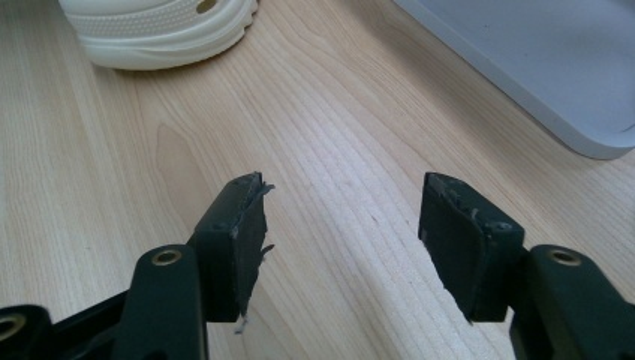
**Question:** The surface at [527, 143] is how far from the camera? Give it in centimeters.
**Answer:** Estimated at 18.9 cm.

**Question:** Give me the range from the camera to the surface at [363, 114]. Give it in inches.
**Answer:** Approximately 8.1 in.

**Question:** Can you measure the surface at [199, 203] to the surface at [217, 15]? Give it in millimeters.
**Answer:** Looks like 128 mm.

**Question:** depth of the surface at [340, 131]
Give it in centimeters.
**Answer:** The camera is 20.2 cm from the surface at [340, 131].

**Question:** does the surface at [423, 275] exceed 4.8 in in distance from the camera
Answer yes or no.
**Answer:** yes

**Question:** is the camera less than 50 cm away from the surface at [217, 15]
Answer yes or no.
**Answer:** yes

